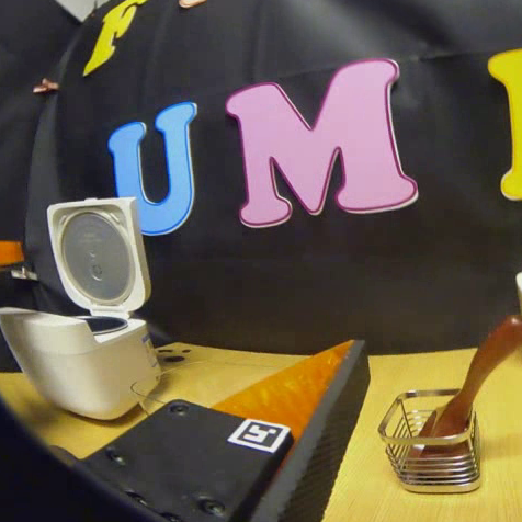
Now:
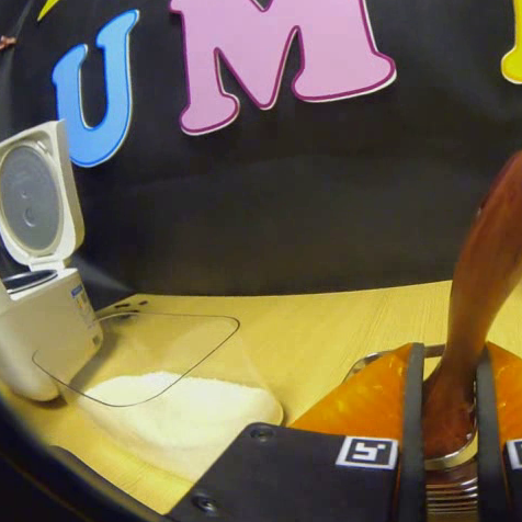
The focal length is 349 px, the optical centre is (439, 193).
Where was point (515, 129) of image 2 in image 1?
[512, 235]
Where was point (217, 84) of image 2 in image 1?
[272, 189]
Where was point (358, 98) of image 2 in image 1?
[387, 211]
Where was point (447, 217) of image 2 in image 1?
[457, 301]
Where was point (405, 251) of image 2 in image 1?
[422, 327]
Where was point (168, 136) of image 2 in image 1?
[226, 220]
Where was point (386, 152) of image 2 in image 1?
[409, 252]
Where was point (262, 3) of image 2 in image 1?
[309, 122]
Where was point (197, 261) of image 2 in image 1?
[246, 324]
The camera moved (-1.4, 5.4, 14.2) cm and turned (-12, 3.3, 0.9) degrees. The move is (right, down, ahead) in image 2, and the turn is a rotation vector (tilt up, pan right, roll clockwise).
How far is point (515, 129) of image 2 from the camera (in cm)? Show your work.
Same point in image 1: (512, 235)
Lens distortion: too large to triangulate
Depth by eye ≈ 48.0 cm
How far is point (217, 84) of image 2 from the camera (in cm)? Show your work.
Same point in image 1: (272, 189)
Lens distortion: too large to triangulate
Depth by eye ≈ 42.4 cm
